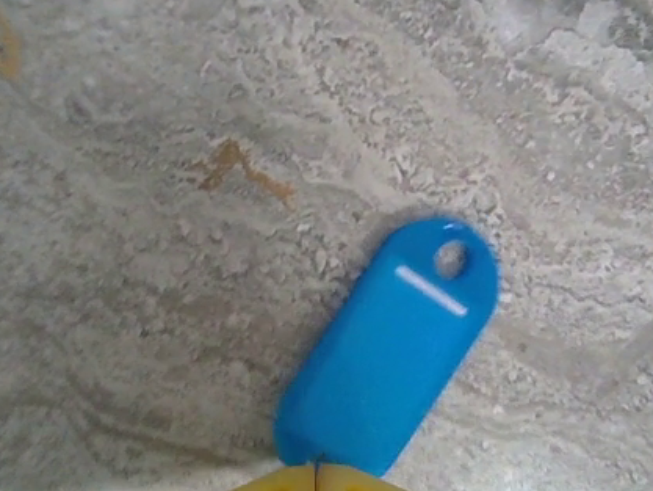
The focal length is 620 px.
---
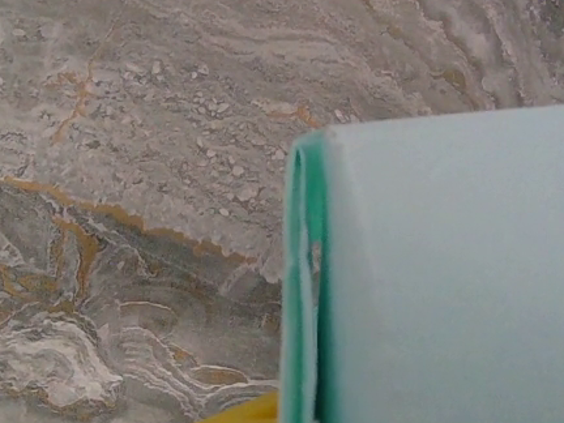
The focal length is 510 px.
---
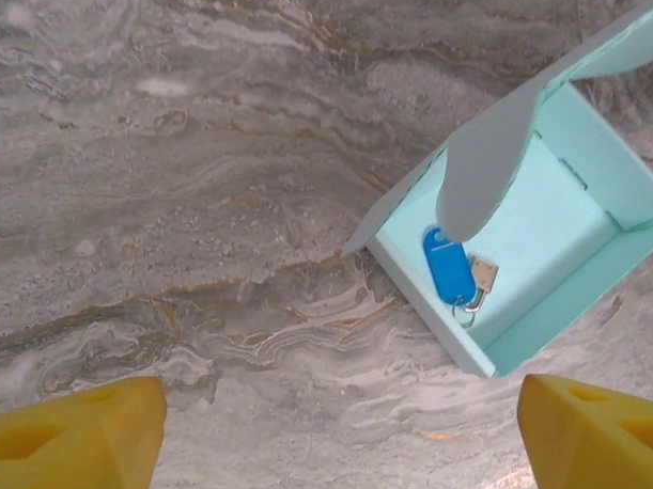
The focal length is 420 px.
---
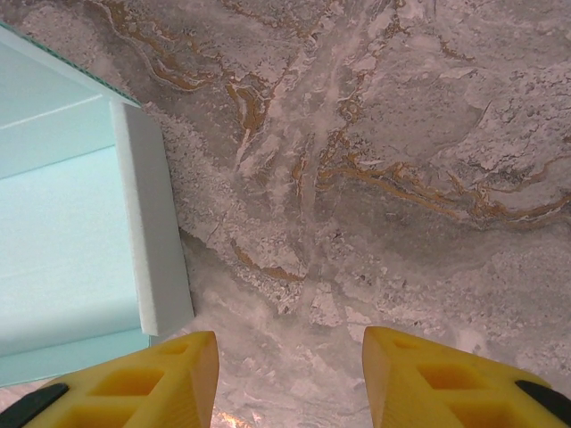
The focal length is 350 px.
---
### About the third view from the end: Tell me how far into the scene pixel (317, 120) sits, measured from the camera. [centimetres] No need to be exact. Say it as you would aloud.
seventeen centimetres

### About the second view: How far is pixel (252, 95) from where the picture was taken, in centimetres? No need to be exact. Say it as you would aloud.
sixteen centimetres

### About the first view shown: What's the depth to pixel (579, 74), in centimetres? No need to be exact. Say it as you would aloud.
ten centimetres

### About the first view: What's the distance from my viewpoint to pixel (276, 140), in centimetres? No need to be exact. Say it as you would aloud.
nine centimetres

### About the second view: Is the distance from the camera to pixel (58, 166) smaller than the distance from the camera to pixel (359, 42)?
yes

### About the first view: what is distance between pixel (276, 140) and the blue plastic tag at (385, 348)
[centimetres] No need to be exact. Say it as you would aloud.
four centimetres

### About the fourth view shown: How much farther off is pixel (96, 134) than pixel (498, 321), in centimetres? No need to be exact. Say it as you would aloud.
two centimetres

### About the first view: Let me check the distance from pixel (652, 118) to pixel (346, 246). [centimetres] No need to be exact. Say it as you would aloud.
six centimetres

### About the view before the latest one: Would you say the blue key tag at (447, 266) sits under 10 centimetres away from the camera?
no

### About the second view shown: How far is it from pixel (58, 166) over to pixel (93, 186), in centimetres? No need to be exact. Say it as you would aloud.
one centimetre

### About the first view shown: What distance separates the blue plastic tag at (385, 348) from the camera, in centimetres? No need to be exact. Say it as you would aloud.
ten centimetres

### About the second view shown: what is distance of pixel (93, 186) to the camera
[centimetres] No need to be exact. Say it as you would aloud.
fifteen centimetres

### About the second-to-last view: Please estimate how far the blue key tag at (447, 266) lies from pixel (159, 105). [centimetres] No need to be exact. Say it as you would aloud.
twenty-one centimetres

